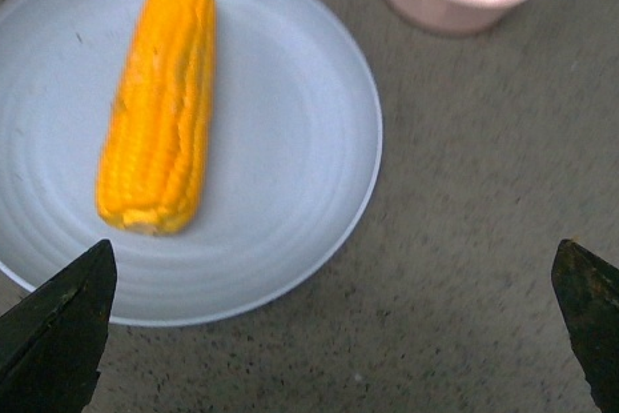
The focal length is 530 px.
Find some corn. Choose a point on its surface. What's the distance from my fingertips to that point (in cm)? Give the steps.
Where the fingertips would meet: pixel (323, 254), depth ≈ 10.0 cm
Corn: pixel (155, 148), depth ≈ 24.0 cm
Ahead = object depth - fingertip depth = 24.0 - 10.0 = 14.0 cm
Right of the fingertips ≈ -6.5 cm
Down from the fingertips ≈ -1.7 cm
Straight-line distance = √(ahead² + right² + down²) = √(14.0² + (-6.5)² + (-1.7)²) = 15.5 cm
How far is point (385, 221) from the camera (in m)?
0.295
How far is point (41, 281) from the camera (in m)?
0.233
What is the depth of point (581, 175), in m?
0.332
